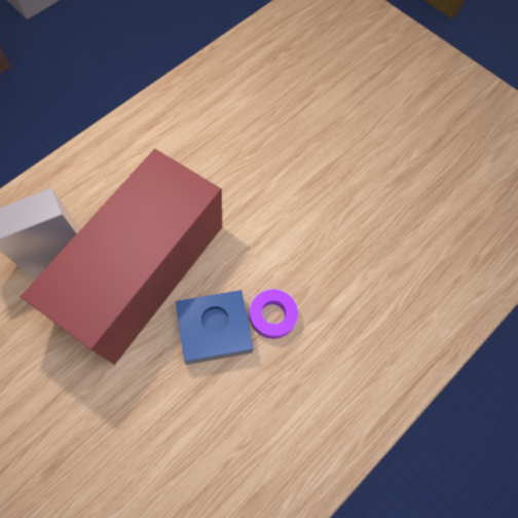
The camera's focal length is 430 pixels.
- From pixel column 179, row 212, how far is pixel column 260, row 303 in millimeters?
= 158
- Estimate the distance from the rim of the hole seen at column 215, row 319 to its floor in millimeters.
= 13
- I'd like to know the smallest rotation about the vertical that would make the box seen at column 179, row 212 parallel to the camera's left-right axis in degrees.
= 57
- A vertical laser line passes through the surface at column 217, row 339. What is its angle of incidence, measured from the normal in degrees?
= 0
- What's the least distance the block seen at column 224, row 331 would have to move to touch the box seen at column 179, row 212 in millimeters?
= 19
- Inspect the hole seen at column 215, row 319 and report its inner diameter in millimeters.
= 35
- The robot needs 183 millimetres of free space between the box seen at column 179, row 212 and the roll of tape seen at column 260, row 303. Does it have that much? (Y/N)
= N.
